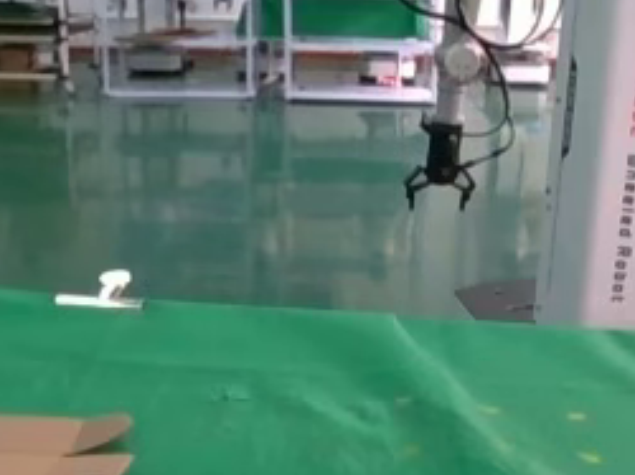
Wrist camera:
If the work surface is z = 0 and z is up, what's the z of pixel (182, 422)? Its height is 0.0 centimeters.
